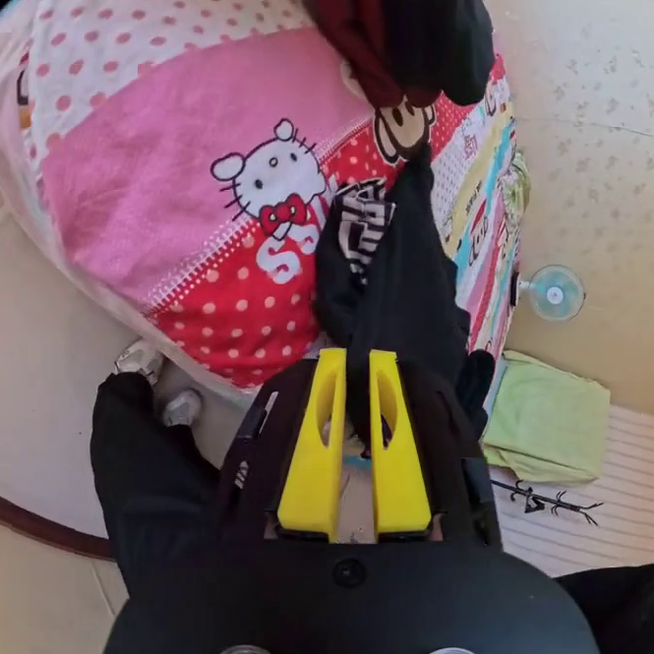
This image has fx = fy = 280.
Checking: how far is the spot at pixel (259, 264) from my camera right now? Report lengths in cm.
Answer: About 17.9 cm.
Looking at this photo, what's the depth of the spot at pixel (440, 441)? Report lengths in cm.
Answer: About 7.4 cm.
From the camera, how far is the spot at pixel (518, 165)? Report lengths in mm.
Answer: About 967 mm.
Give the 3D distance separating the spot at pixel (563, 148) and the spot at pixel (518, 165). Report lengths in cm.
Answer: About 29.1 cm.
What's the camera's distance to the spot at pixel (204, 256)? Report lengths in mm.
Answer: About 154 mm.
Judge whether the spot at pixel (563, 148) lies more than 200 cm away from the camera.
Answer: No.
